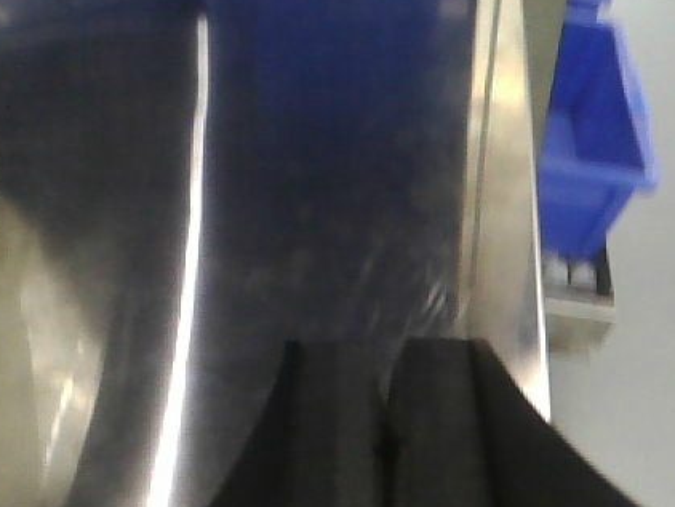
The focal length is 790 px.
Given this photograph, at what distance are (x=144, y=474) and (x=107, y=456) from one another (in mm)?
14

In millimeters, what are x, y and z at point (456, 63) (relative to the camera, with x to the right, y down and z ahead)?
(58, -92, 376)

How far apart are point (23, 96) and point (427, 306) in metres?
0.219

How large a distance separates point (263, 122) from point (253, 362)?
0.124 metres

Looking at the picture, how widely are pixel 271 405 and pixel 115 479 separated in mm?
169

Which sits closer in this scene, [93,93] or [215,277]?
[215,277]

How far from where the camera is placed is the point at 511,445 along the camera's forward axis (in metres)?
0.086

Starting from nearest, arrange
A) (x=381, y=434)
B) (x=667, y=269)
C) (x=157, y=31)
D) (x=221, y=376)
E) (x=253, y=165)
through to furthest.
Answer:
1. (x=381, y=434)
2. (x=221, y=376)
3. (x=253, y=165)
4. (x=157, y=31)
5. (x=667, y=269)

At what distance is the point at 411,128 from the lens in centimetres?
34.6

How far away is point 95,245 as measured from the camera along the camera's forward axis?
310 mm

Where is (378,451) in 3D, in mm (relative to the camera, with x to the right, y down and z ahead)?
(5, 22, 89)

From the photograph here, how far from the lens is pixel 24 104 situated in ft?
1.215

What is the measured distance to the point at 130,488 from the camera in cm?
24.9

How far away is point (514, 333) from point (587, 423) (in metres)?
0.937

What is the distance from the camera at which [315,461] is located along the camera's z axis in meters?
0.087

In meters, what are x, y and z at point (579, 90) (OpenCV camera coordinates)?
(0.395, -0.265, 1.255)

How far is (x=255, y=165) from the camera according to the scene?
33.5 cm

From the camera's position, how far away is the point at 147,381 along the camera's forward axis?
27.1 centimetres

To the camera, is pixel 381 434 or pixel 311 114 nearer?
pixel 381 434

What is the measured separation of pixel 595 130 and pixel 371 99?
87.9 centimetres

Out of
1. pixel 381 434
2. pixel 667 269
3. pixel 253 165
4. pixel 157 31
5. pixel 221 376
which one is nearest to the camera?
pixel 381 434

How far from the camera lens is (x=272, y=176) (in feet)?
1.082

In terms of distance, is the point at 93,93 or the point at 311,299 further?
the point at 93,93
